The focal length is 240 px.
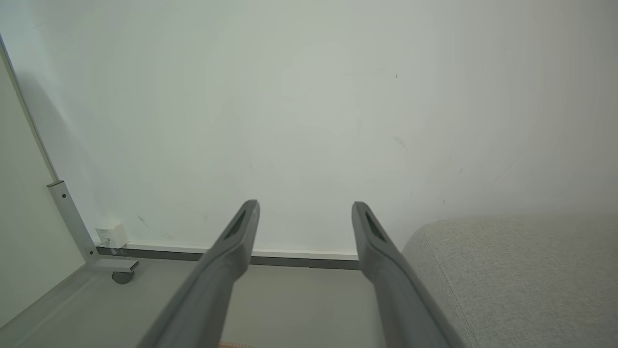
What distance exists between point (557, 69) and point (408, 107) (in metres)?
0.33

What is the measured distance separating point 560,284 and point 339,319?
50.6 centimetres

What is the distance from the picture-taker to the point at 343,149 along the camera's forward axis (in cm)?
64.5

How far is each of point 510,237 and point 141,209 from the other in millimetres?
1046

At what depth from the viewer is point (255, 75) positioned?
0.60 meters

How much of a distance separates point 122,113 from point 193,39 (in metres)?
0.34

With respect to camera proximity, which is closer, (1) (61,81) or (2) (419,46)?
(2) (419,46)

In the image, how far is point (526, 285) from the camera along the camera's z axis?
0.894 feet

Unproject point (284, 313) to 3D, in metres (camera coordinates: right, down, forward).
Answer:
(-0.068, 0.348, 0.682)

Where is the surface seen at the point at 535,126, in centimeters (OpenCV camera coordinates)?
(54.7, -16.1, 54.3)

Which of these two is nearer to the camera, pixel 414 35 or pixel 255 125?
pixel 414 35

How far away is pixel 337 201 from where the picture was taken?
71.5 cm

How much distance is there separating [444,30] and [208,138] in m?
0.65

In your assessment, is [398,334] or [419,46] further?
[419,46]

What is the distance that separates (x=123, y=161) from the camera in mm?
779

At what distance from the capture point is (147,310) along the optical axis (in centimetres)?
71.6

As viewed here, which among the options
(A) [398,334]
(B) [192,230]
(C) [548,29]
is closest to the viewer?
(A) [398,334]

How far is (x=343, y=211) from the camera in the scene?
28.66 inches

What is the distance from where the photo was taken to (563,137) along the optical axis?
540 millimetres

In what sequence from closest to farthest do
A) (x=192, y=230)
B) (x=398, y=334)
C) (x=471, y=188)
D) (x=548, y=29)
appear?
(x=398, y=334) < (x=548, y=29) < (x=471, y=188) < (x=192, y=230)

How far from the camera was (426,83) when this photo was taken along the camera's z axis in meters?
0.55

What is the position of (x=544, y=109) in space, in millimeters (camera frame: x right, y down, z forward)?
(556, -196, 525)

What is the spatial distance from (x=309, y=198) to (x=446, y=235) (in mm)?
405
